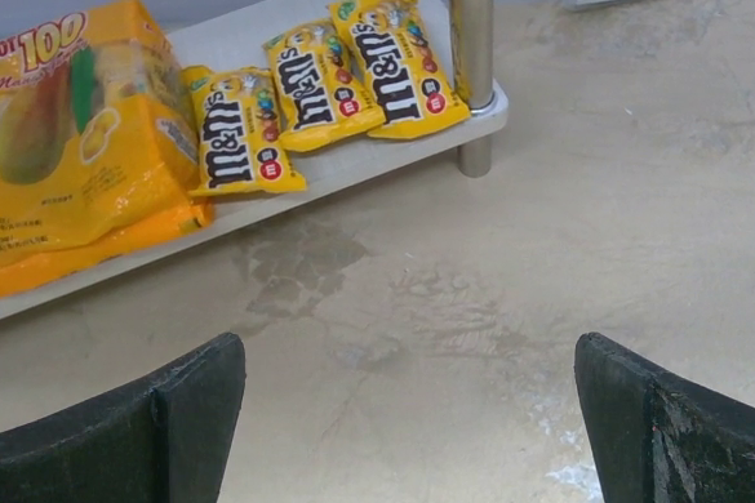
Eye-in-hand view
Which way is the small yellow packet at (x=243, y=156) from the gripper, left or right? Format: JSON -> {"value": "left"}
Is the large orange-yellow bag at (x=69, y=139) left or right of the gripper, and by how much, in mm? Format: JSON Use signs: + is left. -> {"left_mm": 198}
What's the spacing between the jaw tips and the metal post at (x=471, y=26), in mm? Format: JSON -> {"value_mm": 227}
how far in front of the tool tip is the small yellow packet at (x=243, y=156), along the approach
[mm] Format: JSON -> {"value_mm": 186}
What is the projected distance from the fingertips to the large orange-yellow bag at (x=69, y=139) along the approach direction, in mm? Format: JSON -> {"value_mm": 185}
